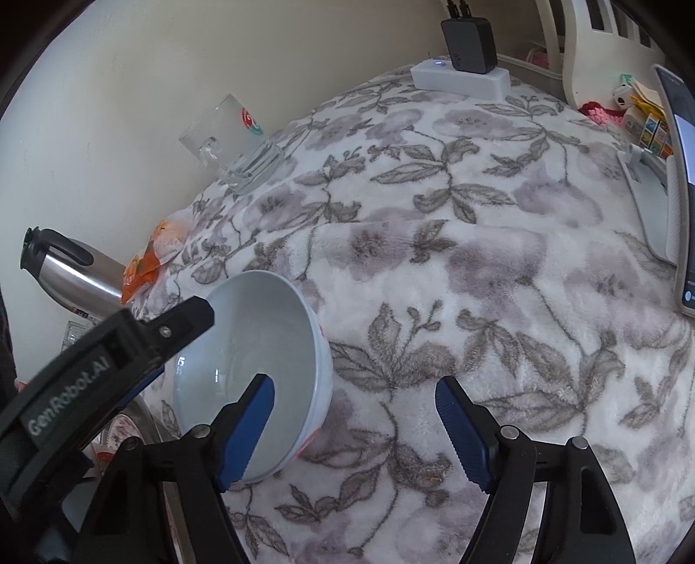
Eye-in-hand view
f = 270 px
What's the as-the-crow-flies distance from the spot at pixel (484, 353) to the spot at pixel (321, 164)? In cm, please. 23.0 centimetres
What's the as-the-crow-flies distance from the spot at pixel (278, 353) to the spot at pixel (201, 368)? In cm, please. 5.7 centimetres
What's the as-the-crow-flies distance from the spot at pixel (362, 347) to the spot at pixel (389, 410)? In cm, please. 3.9 centimetres
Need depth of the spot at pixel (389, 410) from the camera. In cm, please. 13.3 centimetres
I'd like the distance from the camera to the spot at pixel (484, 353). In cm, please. 12.1 centimetres
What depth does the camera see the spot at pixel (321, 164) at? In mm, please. 244 millimetres
